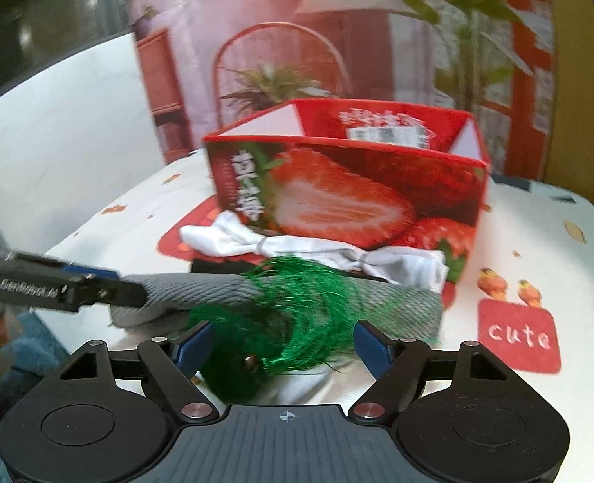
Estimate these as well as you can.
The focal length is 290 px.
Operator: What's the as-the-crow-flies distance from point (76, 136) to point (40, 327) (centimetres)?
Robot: Roughly 109.3 cm.
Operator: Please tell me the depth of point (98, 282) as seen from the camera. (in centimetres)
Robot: Roughly 15.4 cm.
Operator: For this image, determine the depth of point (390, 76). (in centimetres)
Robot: Roughly 59.3 cm.
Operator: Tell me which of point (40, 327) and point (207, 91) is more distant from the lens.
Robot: Point (207, 91).
